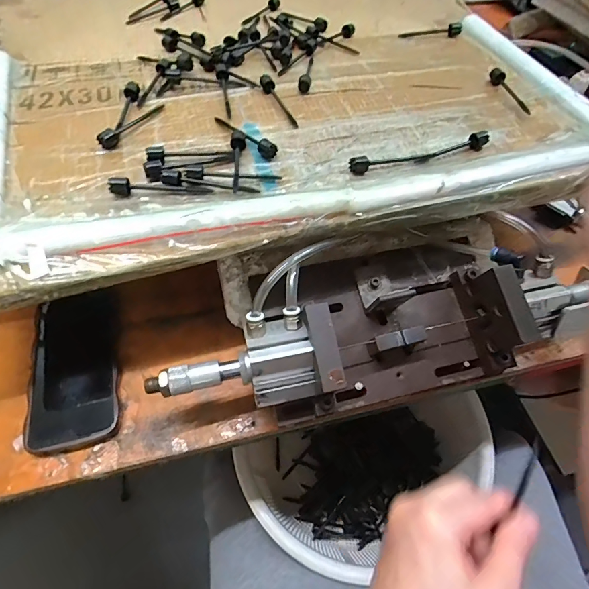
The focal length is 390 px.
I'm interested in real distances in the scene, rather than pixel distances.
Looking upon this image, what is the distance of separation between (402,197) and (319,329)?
13.8cm

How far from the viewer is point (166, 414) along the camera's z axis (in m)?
0.375

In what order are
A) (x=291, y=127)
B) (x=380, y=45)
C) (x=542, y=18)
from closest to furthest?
(x=291, y=127), (x=380, y=45), (x=542, y=18)

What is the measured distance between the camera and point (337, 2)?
628mm

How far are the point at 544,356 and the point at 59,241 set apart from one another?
48.6 cm

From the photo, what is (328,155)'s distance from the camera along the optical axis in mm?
393

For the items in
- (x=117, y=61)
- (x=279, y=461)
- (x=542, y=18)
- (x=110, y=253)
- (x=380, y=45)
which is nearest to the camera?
(x=110, y=253)

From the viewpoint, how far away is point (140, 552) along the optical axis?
2.994ft

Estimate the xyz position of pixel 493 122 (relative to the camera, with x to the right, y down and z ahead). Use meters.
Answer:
(0.225, -0.195, 0.435)

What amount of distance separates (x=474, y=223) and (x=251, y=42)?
0.365 meters

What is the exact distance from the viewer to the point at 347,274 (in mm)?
398

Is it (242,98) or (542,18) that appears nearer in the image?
(242,98)

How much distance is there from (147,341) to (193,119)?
0.240m

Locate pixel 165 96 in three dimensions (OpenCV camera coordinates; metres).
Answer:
(-0.144, -0.222, 0.435)

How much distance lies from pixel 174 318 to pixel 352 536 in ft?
1.361

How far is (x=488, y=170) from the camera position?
1.185 feet

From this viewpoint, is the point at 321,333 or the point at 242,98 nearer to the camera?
the point at 321,333

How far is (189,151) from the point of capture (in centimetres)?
38.2

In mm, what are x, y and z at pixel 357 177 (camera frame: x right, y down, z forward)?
(60, -111, 366)

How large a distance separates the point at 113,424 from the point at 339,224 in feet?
0.900

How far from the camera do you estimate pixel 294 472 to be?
1.995 ft

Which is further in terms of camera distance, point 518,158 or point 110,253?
point 518,158

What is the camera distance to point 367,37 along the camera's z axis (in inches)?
21.71
